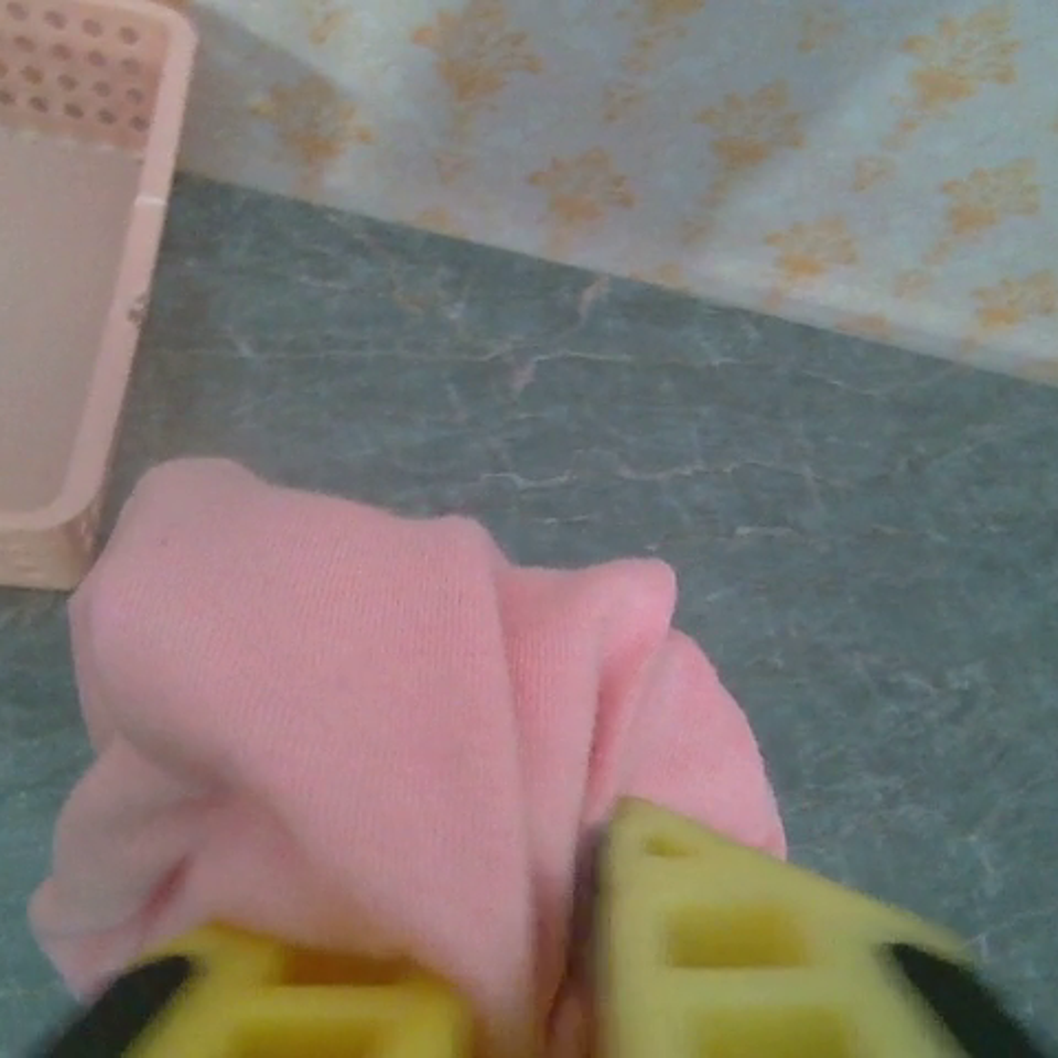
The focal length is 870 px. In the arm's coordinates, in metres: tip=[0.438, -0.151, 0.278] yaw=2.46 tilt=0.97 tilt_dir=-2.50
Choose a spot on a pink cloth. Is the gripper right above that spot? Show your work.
Pink cloth: pixel (369, 728)
Where the gripper would land: (538, 851)
Error right in the image ≈ -0.023 m
Error up in the image ≈ 0.007 m
Image right, in the arm's axes = (cos(yaw), sin(yaw)) = (cos(2.46), sin(2.46)) = (-0.777, 0.630)
Image up, in the arm's axes = (-sin(yaw), cos(yaw)) = (-0.630, -0.777)
Move = error right × image right + error up × image up = -0.023 × (-0.777, 0.630) + 0.007 × (-0.630, -0.777) = (0.013, -0.020) m
Goal = tip + move = (0.438, -0.151) + (0.013, -0.020) = (0.451, -0.171) m
Distance to move = √(0.013² + (-0.020)²) = 0.024 m
Lined up (within 0.02 m)? 0.024 ≥ 0.02, so no
